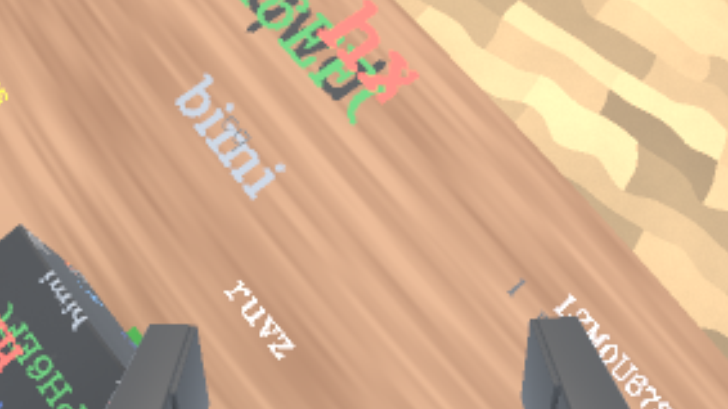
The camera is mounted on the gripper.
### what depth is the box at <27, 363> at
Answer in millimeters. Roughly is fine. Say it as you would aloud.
One hundred forty millimetres

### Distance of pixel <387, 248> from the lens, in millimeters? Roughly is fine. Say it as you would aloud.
Two hundred two millimetres

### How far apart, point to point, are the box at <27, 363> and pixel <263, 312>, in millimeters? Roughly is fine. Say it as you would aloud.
Sixty-nine millimetres

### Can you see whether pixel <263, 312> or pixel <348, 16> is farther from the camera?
Pixel <348, 16>

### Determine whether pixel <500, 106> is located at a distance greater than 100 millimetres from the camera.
Yes

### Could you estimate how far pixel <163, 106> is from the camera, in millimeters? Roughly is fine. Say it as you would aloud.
Two hundred eleven millimetres

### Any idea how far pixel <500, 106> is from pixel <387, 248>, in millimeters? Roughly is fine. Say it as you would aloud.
Fifty-seven millimetres

